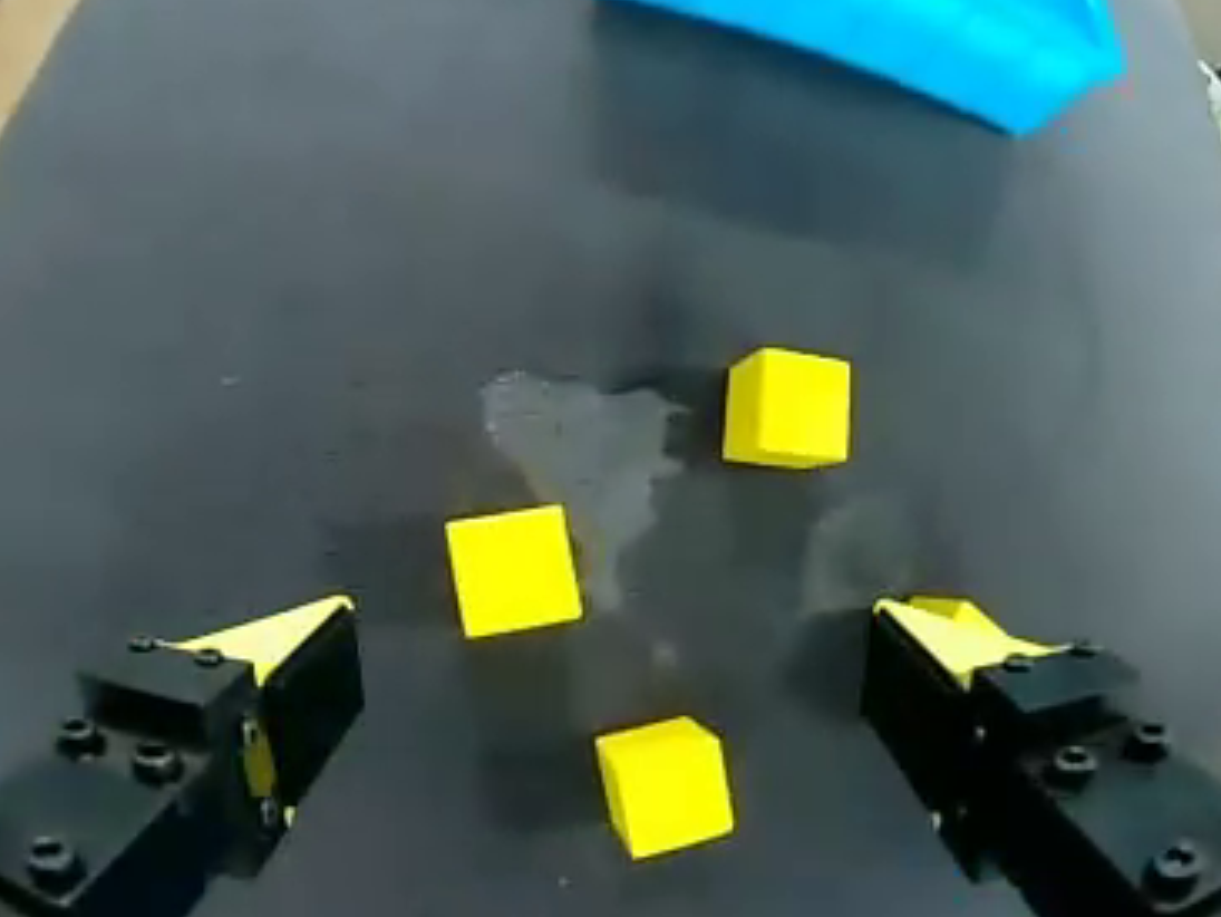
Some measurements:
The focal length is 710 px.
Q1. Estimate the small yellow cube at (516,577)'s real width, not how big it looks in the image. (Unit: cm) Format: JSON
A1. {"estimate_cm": 2.9}

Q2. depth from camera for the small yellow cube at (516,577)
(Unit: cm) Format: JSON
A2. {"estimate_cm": 17.3}

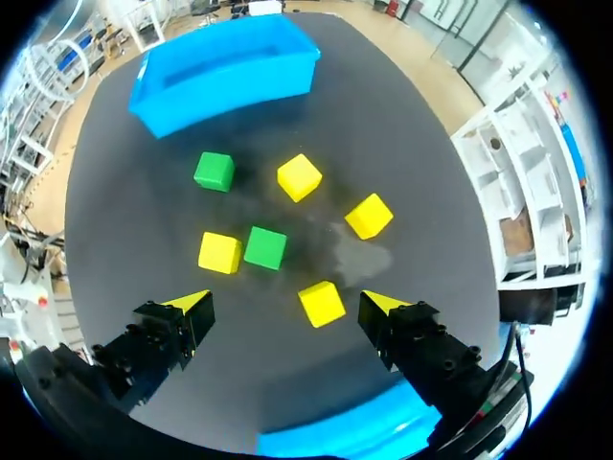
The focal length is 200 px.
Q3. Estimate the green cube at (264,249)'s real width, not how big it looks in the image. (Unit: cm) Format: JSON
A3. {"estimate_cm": 3.0}

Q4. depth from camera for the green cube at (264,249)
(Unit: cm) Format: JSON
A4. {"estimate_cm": 16.1}

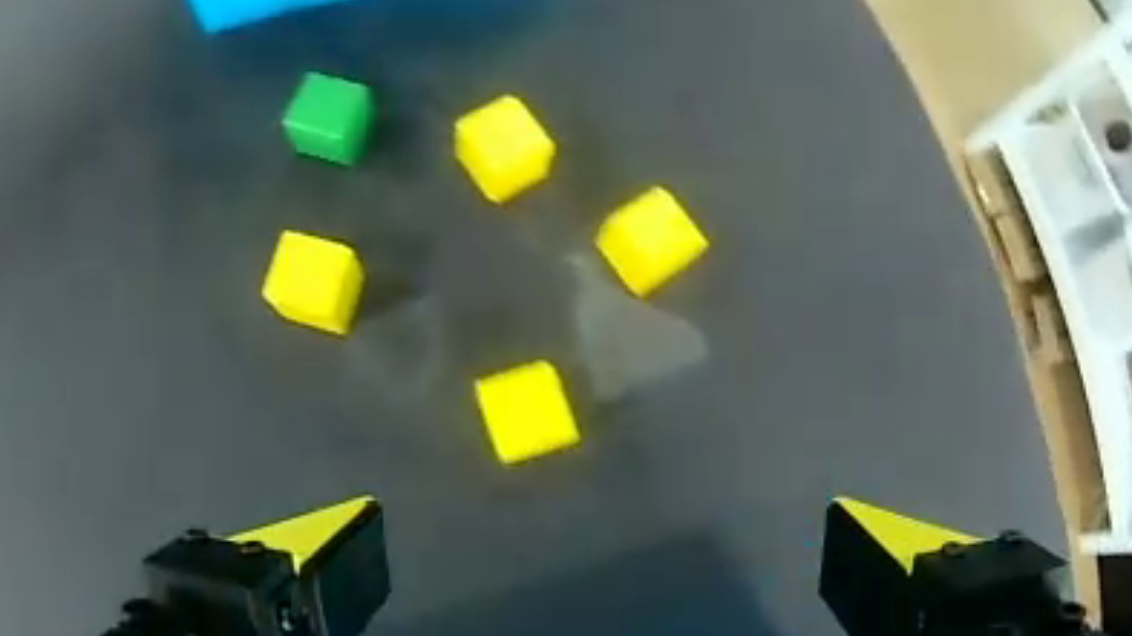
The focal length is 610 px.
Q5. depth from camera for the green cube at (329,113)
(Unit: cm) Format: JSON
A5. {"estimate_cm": 24.1}

